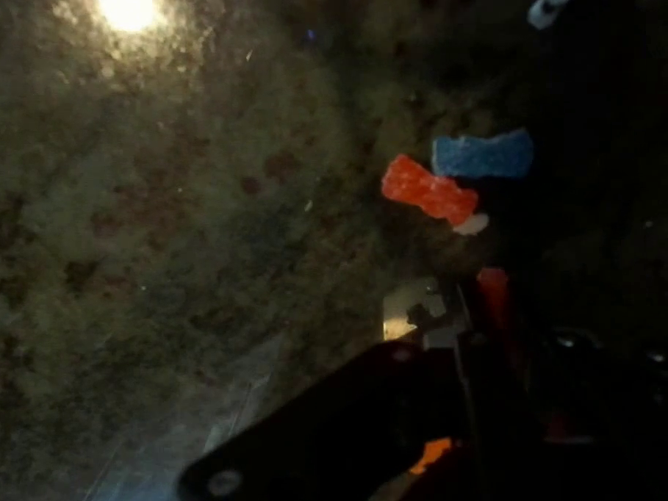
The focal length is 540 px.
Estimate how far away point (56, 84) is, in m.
0.150
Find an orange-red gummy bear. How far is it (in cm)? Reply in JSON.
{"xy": [424, 188], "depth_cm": 15.9}
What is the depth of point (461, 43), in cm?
14.9
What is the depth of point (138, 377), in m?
0.187
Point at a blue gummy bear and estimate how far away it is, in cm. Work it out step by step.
Pixel: (485, 155)
Edges: (432, 154), (533, 154)
Size in pixels = 533 - 432 = 101 px
Actual size ~ 3.0 cm
Depth = focal length * actual size / size in pixels = 540 * 3.0 / 101 = 16.0 cm
